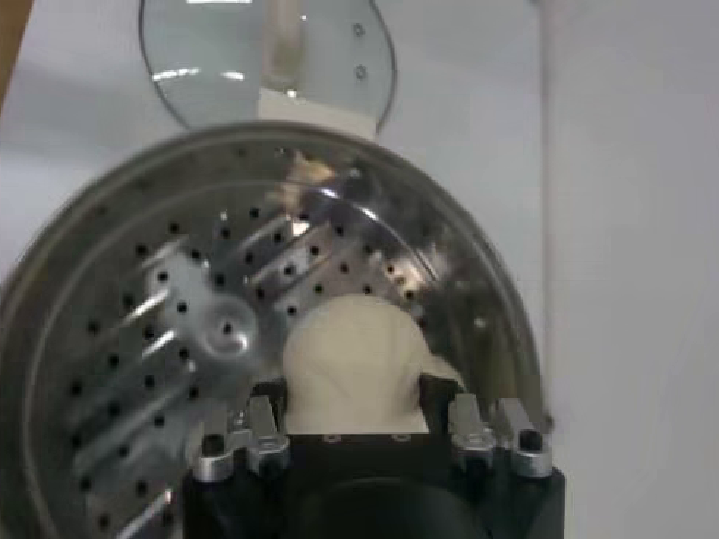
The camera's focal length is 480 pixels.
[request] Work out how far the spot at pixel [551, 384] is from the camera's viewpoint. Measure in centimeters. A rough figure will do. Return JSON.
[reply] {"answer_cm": 56}
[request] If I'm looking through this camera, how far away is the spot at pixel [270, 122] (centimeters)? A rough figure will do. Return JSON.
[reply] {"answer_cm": 27}
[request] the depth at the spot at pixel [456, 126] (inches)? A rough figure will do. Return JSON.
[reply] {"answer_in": 23}
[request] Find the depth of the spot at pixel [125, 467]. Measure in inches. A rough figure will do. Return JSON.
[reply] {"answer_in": 11}
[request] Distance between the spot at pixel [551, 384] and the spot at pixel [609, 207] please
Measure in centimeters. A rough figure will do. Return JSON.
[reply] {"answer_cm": 21}
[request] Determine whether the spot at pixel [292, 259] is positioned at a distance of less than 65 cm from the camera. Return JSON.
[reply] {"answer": true}
